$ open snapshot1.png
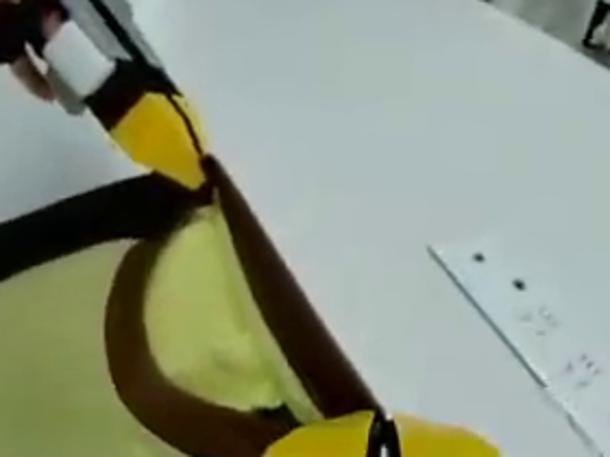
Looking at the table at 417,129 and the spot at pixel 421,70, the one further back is the spot at pixel 421,70.
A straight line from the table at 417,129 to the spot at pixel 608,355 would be 27.4 centimeters long.
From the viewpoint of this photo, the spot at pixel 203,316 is 22.3 centimeters away.
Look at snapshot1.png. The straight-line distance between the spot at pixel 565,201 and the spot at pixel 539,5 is 267.4 centimeters.
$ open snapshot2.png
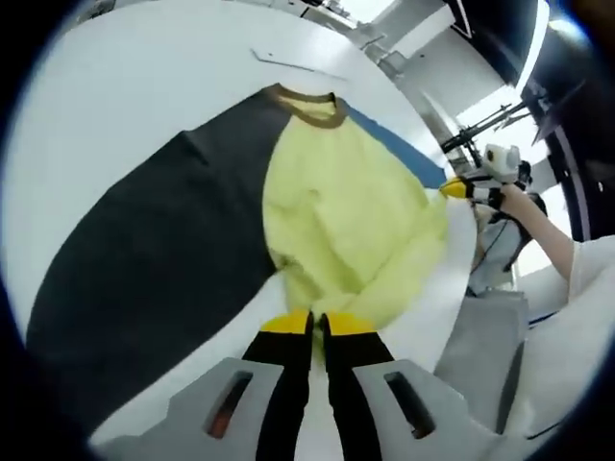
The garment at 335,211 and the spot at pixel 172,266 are 15.0 centimeters apart.
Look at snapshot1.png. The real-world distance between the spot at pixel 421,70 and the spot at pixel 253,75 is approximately 21.2 centimeters.
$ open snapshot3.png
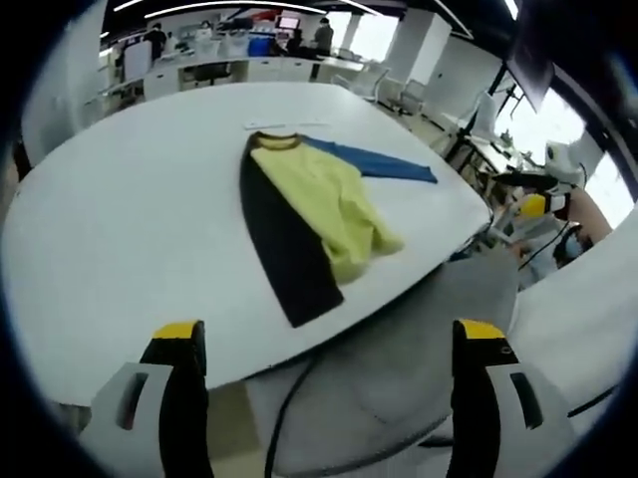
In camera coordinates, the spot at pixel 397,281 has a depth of 34.9 centimeters.
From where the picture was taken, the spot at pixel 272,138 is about 51.2 centimeters away.
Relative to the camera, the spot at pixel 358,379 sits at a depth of 24.0 centimeters.
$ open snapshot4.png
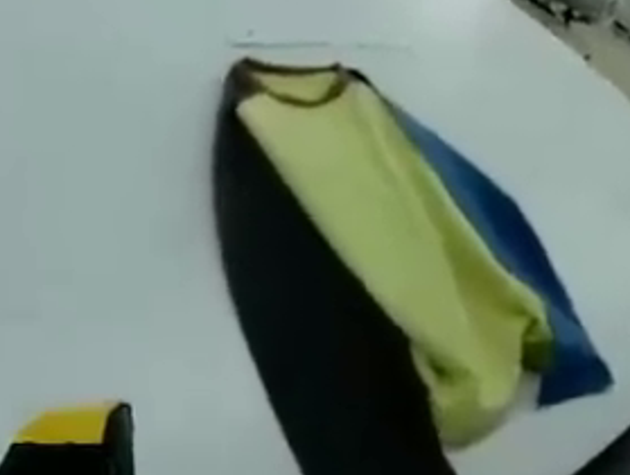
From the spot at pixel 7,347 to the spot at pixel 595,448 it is 42.7 centimeters.
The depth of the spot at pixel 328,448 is 27.5 centimeters.
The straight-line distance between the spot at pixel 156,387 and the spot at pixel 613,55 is 444.6 centimeters.
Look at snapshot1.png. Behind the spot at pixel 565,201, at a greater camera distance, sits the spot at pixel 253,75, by 13.2 centimeters.
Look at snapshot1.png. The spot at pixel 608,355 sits 23.9 centimeters from the camera.
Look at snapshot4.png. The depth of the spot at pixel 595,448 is 29.5 centimeters.
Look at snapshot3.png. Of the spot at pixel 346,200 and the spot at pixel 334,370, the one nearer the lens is the spot at pixel 334,370.
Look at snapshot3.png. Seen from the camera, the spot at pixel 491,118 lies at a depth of 65.3 centimeters.
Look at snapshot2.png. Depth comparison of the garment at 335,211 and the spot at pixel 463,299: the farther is the spot at pixel 463,299.
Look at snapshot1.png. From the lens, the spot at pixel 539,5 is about 234.0 centimeters away.
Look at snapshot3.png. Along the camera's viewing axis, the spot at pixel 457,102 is 342.1 centimeters out.
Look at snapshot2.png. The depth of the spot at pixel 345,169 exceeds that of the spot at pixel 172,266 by 13.0 centimeters.
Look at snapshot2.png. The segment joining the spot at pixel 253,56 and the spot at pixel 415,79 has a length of 504.1 centimeters.
